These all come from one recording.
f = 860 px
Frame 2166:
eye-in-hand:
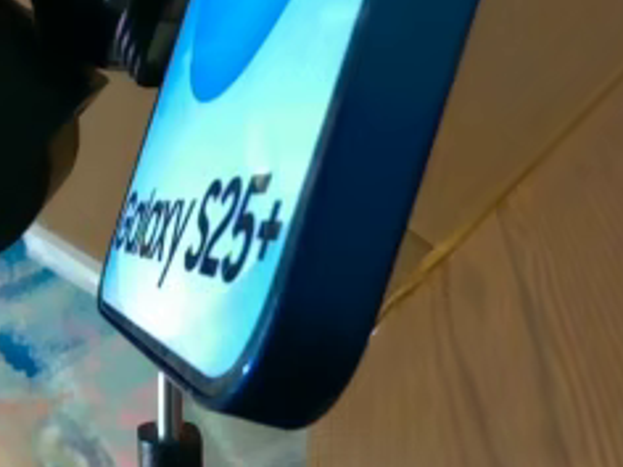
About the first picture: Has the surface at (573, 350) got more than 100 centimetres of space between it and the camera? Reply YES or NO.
NO.
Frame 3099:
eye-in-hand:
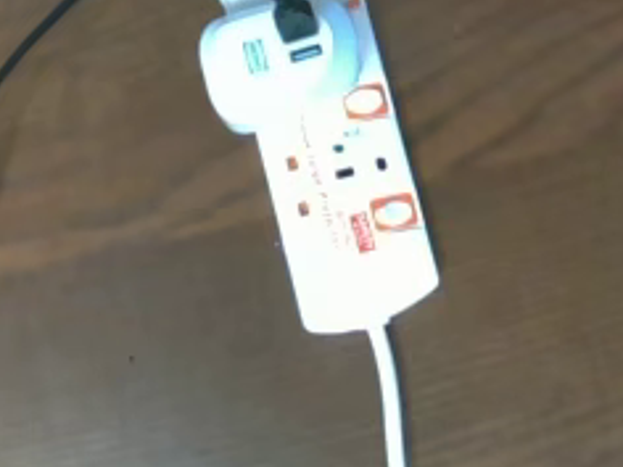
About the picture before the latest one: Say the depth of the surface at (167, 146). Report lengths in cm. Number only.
11.2
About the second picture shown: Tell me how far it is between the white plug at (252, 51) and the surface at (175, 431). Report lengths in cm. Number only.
18.7
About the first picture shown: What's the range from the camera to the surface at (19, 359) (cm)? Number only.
88.7
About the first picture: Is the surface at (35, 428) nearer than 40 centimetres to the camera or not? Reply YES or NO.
NO.
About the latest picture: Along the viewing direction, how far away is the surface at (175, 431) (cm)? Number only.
42.1
